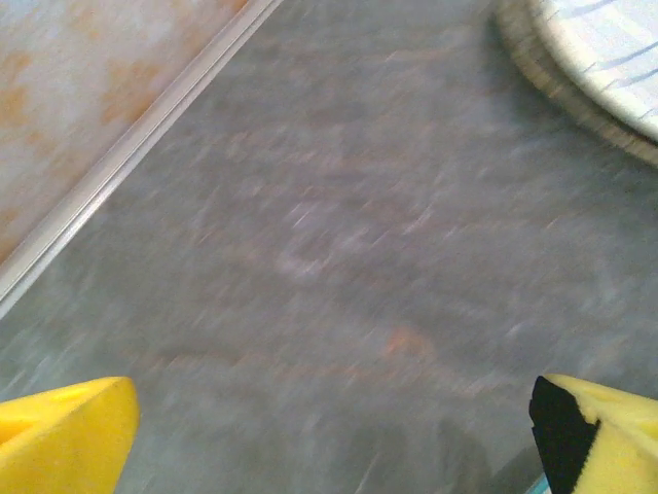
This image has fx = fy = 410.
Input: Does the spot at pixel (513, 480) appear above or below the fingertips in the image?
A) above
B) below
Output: B
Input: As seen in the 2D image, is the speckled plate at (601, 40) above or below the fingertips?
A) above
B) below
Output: A
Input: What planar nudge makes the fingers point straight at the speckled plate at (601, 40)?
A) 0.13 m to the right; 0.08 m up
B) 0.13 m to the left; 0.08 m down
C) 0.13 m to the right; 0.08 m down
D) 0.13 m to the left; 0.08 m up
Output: A
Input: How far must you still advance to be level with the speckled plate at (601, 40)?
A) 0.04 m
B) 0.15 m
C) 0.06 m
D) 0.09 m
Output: B
